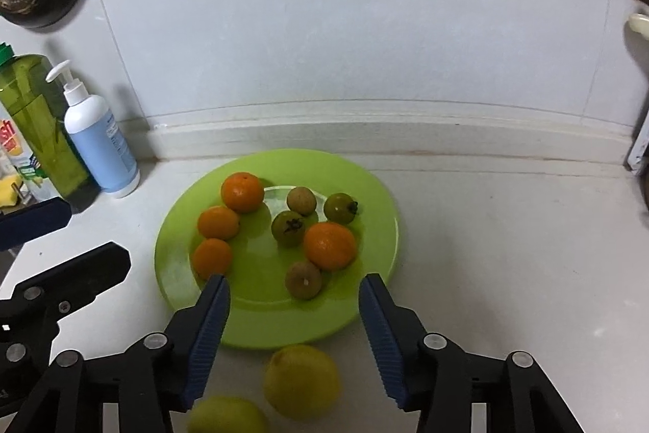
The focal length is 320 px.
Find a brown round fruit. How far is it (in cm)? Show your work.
Pixel: (302, 281)
Endpoints: (303, 260), (303, 298)
Size in the image = 298 - 260 = 38 px
Actual size ≈ 2.9 cm
Distance from the camera = focal length · actual size / size in the image = 320 · 2.9 / 38 = 24.4 cm
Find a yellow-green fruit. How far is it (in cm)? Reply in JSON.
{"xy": [302, 380], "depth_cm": 15.7}
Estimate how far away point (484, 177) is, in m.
0.311
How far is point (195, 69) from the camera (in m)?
0.330
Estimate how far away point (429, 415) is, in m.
0.050
